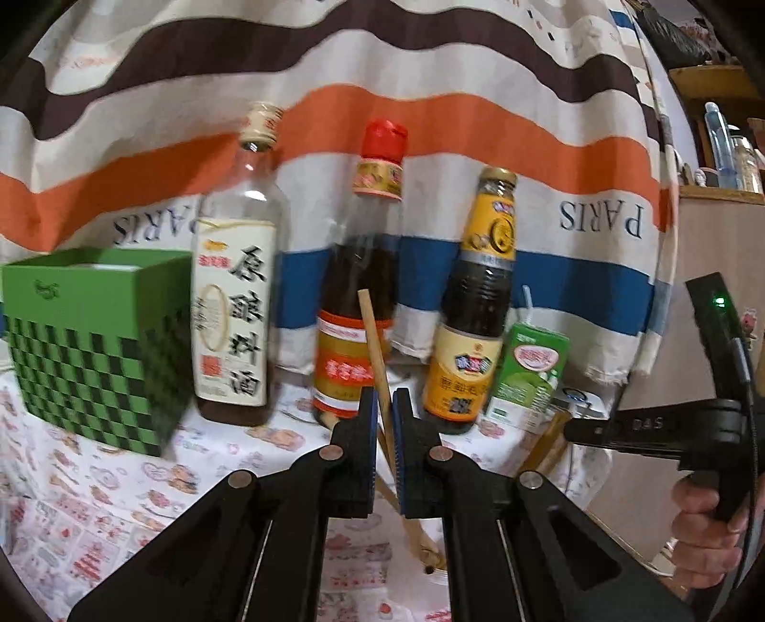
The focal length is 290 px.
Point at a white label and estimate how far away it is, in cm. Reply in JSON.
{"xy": [237, 306], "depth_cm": 18.9}
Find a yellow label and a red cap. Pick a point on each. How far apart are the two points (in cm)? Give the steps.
Yellow label: pixel (464, 375), depth ≈ 24.3 cm
Red cap: pixel (385, 141), depth ≈ 19.7 cm
Difference across the image ≈ 19.9 cm
Depth difference = 24.3 − 19.7 = 4.6 cm
Total distance = √(difference across the image² + depth difference²) = √(19.9² + 4.6²) = 20.4 cm
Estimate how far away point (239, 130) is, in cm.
22.5
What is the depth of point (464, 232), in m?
0.241
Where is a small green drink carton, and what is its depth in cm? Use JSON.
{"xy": [529, 373], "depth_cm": 27.3}
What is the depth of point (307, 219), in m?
0.216
